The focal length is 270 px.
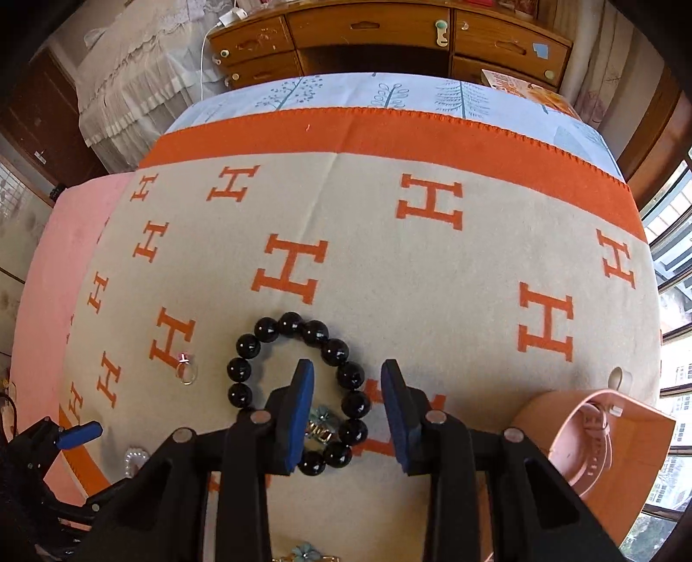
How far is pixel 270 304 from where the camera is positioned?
0.165 m

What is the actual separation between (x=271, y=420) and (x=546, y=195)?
0.239m

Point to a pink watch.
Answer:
[598,436]

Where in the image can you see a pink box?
(562, 436)

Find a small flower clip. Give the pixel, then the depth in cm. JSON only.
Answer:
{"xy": [321, 421], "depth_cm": 13.4}

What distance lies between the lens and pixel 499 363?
0.131m

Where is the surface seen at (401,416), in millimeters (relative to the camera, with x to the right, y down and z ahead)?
(18, 40, 82)

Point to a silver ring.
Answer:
(186,372)

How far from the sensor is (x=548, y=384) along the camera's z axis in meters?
0.120

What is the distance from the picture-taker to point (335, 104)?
23.0 centimetres

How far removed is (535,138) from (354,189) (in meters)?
0.202

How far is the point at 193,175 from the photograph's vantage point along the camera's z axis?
23.0 cm

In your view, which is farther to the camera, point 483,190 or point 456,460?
point 483,190

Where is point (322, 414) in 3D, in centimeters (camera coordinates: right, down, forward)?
(-1.3, 6.5, 13.6)

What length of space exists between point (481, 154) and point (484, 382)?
0.179 metres

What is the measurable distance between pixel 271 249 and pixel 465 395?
0.512ft

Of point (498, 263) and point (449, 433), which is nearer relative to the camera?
point (449, 433)

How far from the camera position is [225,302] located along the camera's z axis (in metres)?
0.172

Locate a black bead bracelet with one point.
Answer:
[347,375]

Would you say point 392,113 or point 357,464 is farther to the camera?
point 392,113

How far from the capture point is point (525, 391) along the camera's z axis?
0.403ft

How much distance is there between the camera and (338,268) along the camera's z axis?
0.542 feet
